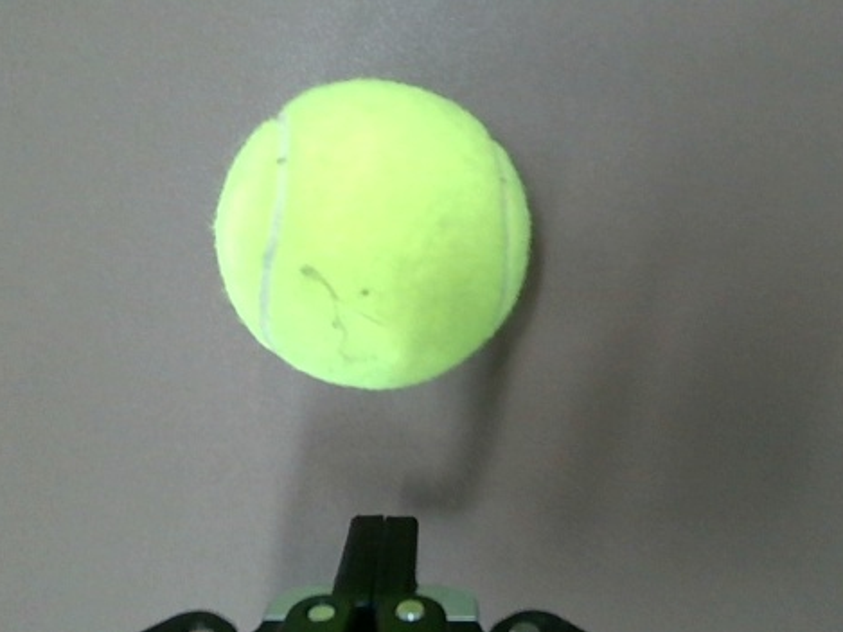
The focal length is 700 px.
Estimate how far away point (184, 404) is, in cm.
18.6
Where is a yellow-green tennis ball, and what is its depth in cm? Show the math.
Location: (371, 227)
Edge pixels: (225, 185), (520, 284)
Apparent span = sqrt((520 - 225)^2 + (284 - 185)^2) = 311 px
Actual span: about 6.4 cm
Distance = focal length * actual span / apparent span = 700 * 6.4 / 311 = 14.4 cm
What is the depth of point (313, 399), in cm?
18.3
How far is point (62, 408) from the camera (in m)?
0.19
